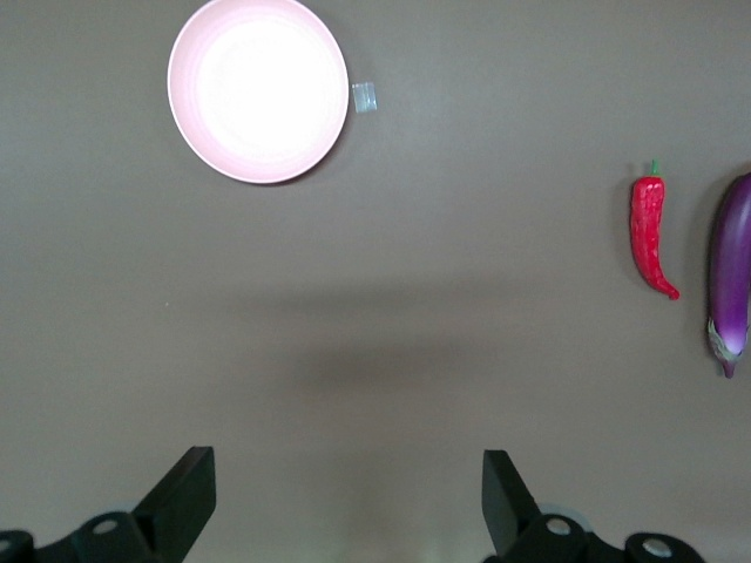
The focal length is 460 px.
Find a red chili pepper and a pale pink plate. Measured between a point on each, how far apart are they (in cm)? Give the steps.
Red chili pepper: pixel (648, 196), depth ≈ 51.9 cm
Pale pink plate: pixel (259, 87), depth ≈ 50.9 cm
Gap across the image ≈ 46.0 cm
Depth gap = 51.9 - 50.9 = 1.0 cm
Straight-line distance = √(gap across the image² + depth gap²) = √(46.0² + 1.0²) = 46.0 cm
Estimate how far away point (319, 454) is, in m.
0.61
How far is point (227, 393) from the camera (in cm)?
59.7
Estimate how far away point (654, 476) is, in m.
0.62
